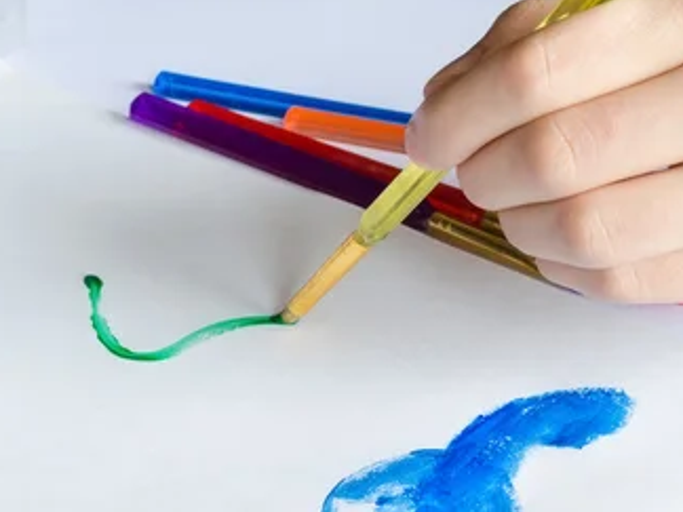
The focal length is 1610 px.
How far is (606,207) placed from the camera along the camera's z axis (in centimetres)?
54

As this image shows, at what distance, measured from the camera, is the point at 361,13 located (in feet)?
2.61

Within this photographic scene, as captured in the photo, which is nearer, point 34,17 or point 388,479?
point 388,479

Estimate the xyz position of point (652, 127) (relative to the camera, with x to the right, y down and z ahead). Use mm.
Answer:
(101, -42, 525)

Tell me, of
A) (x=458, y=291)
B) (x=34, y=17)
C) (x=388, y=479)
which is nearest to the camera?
(x=388, y=479)

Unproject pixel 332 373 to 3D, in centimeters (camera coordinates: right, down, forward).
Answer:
(0, 4, 55)

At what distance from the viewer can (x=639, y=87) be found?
0.53 m

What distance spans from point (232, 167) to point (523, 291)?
14cm

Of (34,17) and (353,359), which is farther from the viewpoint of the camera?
(34,17)

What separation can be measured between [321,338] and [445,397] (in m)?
0.05

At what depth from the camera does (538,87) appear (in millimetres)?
512

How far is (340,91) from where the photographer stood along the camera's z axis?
0.72m

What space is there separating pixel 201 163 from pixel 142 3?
0.15 meters

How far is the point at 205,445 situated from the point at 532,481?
0.34ft

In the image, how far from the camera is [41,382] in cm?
53

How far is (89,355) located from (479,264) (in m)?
0.16

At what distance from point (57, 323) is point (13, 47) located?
0.71ft

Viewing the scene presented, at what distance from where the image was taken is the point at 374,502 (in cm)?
50

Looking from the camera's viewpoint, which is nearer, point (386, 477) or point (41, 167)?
point (386, 477)

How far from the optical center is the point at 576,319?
0.60m

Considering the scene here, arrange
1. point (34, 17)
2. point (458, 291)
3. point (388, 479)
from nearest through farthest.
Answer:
point (388, 479), point (458, 291), point (34, 17)

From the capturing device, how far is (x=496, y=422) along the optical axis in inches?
21.2

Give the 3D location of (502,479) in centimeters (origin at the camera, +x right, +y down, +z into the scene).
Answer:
(5, 7, 51)
